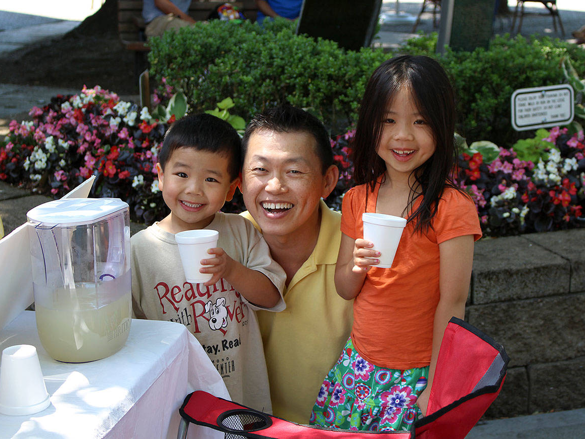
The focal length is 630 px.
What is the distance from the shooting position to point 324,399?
221 cm

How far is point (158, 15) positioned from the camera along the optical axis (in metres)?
7.09

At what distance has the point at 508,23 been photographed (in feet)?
49.3

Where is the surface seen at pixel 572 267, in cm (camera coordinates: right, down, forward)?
(135, 23, 304)

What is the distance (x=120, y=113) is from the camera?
4.00 m

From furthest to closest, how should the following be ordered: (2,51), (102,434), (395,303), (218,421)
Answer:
(2,51) > (395,303) > (218,421) > (102,434)

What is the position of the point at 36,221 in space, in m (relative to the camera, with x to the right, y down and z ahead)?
(-0.58, 0.00, 1.41)

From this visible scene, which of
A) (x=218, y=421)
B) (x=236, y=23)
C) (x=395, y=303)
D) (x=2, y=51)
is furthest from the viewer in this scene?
(x=2, y=51)

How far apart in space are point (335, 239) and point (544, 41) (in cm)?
354

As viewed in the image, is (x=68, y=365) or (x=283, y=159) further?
(x=283, y=159)

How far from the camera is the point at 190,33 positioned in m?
4.44

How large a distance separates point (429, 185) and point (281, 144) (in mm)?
487

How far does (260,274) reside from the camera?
79.8 inches

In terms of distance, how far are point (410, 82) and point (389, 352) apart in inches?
33.7

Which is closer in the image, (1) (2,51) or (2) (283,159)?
(2) (283,159)

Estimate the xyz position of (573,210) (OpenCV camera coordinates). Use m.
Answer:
(1.59, -0.05, 3.57)

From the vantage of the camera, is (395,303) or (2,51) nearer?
(395,303)

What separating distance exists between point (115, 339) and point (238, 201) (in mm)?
2071

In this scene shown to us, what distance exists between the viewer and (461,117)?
12.6 feet

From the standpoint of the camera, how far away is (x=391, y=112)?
1.93 m

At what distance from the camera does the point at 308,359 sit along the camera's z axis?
2.28 meters

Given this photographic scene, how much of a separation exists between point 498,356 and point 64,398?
3.26 feet

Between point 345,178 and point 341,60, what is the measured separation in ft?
3.05
